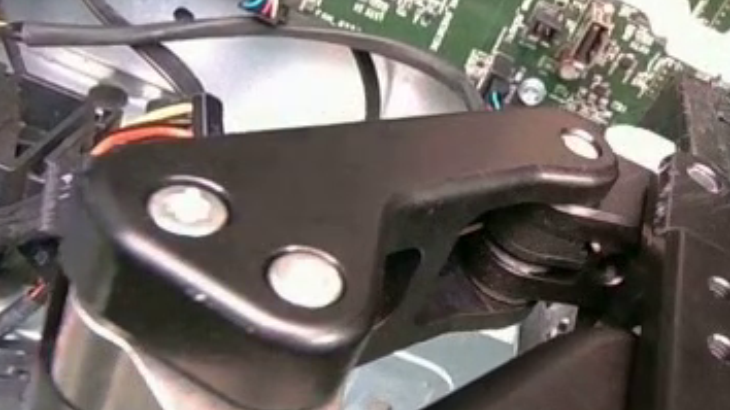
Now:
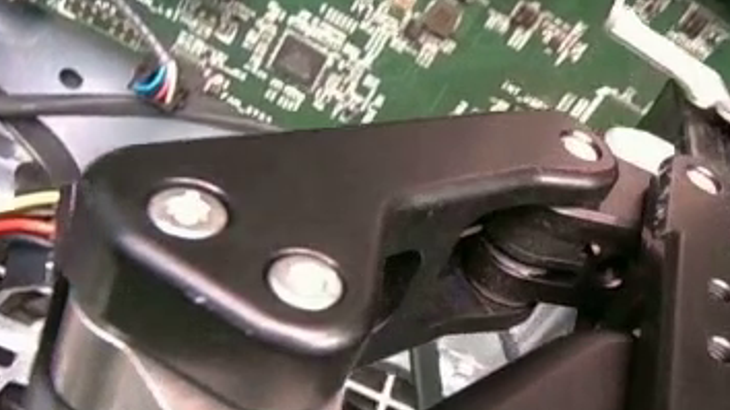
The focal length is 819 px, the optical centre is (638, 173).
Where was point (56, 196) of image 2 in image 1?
[189, 108]
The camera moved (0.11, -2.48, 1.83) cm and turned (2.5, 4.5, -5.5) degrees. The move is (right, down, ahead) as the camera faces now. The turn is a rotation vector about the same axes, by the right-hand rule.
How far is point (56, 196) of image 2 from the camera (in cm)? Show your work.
In image 1: (189, 108)
Lens distortion: too large to triangulate
Depth by eye ≈ 18.2 cm
